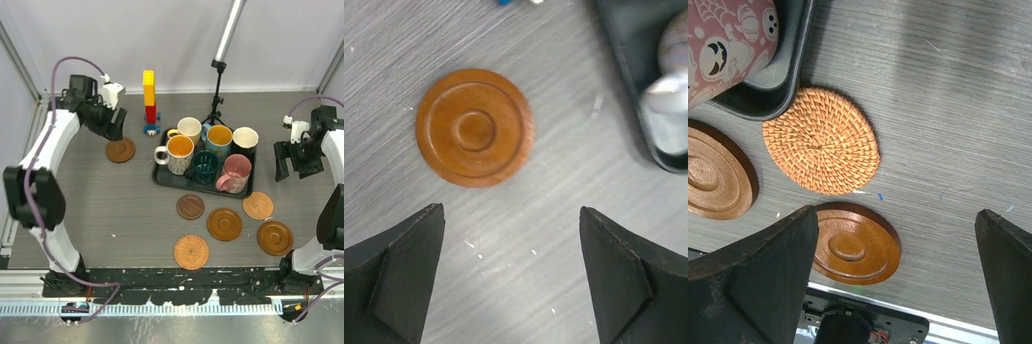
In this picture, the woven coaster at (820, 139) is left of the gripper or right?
Left
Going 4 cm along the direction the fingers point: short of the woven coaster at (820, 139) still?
Yes
